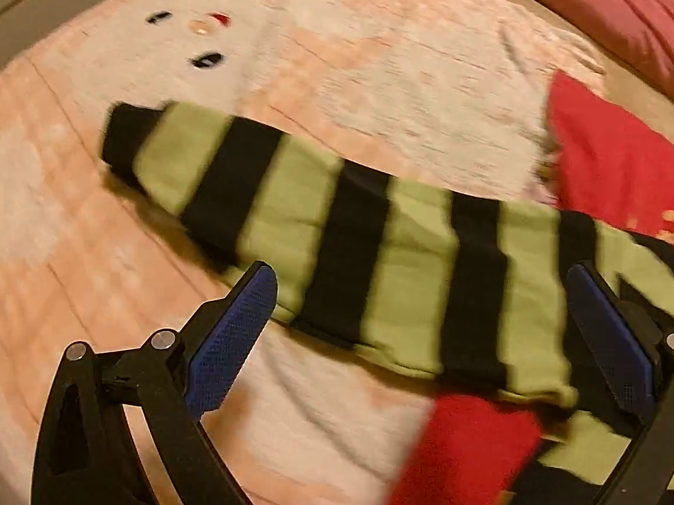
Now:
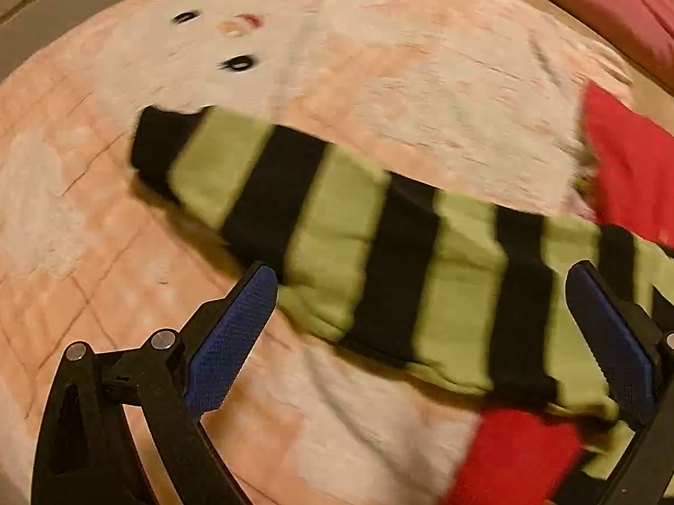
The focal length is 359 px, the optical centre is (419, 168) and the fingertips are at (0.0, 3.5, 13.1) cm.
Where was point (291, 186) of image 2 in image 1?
[247, 174]
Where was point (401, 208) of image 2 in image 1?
[353, 194]
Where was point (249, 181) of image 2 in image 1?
[208, 171]
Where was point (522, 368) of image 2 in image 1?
[475, 353]
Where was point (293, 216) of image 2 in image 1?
[247, 202]
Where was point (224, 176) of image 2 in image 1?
[185, 166]
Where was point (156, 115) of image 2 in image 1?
[125, 111]
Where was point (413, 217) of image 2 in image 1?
[365, 203]
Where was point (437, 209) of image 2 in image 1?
[390, 195]
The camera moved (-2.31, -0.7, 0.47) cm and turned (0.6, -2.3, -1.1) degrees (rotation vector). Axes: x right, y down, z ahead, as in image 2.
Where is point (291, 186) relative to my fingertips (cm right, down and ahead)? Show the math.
Same point in image 1: (247, 174)
Lens distortion: too large to triangulate
Estimated depth ≈ 20.8 cm
Right of the camera ≈ -7.7 cm
Down from the camera ≈ 1.1 cm
Offset = (right, down, depth) - fingertips = (-7.7, 1.1, 20.8) - (0.0, 3.5, 13.1) = (-7.7, -2.4, 7.7) cm
Is that point where the fingertips would close? no
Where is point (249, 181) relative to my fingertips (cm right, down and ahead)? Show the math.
Same point in image 1: (208, 171)
Lens distortion: too large to triangulate
Estimated depth ≈ 19.6 cm
Right of the camera ≈ -10.1 cm
Down from the camera ≈ 0.8 cm
Offset = (right, down, depth) - fingertips = (-10.1, 0.8, 19.6) - (0.0, 3.5, 13.1) = (-10.1, -2.7, 6.5) cm
Is that point where the fingertips would close? no
